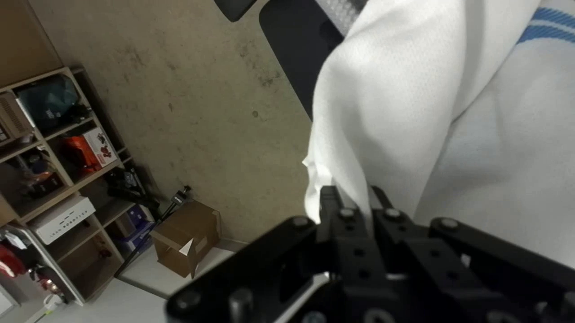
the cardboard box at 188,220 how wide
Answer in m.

about 0.349m

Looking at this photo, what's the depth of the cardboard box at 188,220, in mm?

about 2137mm

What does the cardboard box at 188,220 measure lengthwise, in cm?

about 49.1cm

